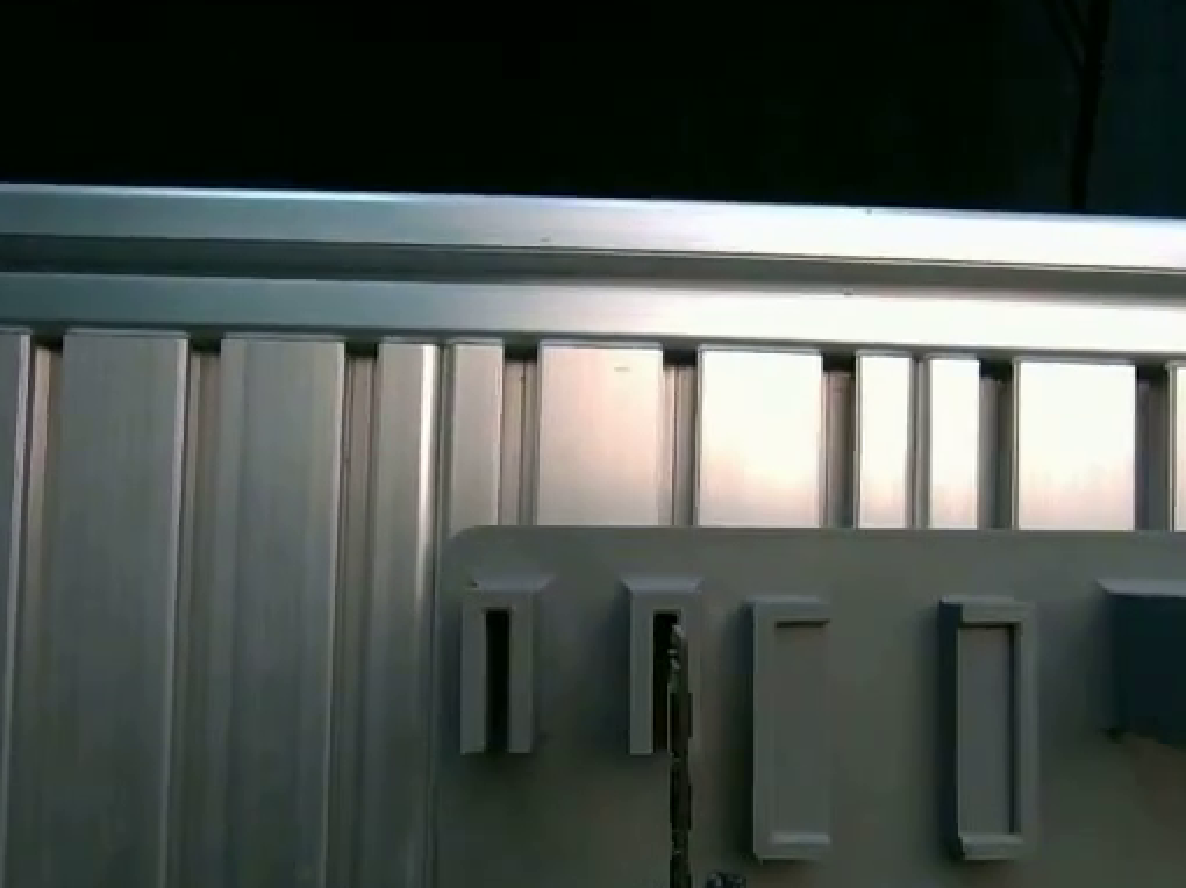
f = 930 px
How wide does the hand have to open to take the grey holder block located at column 989, row 654, in inches? roughly 0.8 inches
From the camera, how far is the grey holder block located at column 989, row 654, in inches? roughly 8.4 inches
Checking: how far is the grey plastic holder plate located at column 926, row 803 from my camera right now, in inches? roughly 8.7 inches
How much is the distance from the grey plastic holder plate located at column 926, row 803 to the grey holder block located at column 989, row 654, in inches? roughly 1.5 inches
